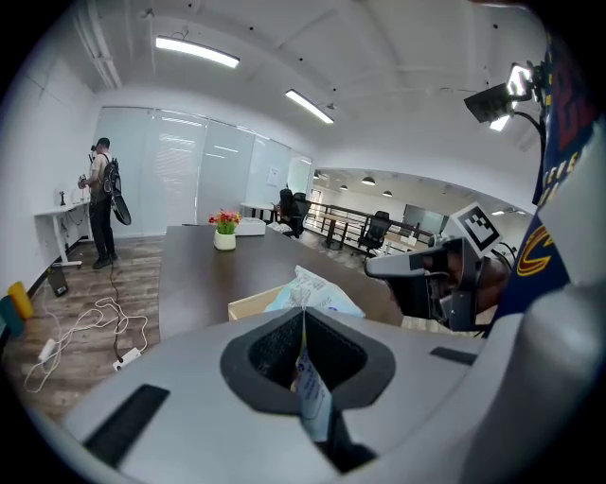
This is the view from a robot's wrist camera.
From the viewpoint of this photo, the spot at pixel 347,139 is 3.47 meters away.
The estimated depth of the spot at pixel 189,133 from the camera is 1.82 meters.
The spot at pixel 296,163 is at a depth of 3.81 meters.
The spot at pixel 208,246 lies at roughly 0.63 meters from the camera.
